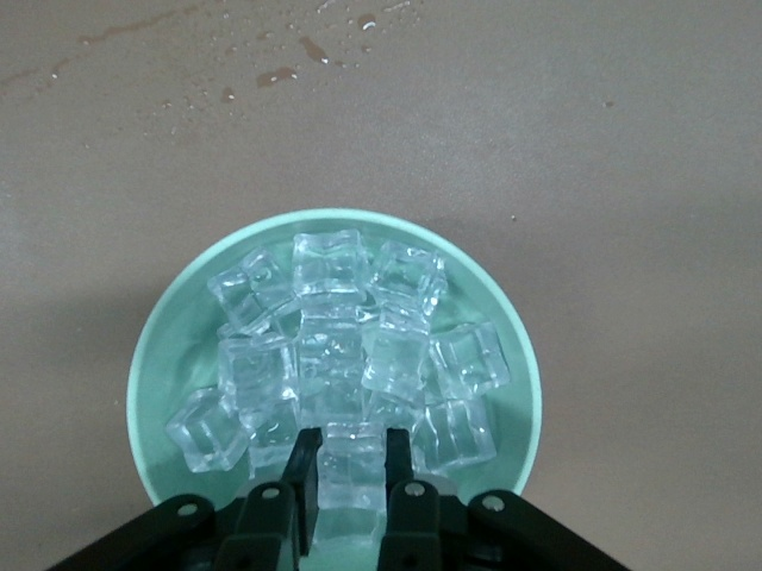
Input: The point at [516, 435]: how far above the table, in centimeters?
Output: 5.0 cm
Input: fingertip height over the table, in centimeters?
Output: 4.3 cm
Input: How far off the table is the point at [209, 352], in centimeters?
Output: 3.3 cm
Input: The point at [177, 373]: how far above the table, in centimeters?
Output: 4.0 cm
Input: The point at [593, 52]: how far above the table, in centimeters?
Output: 0.0 cm
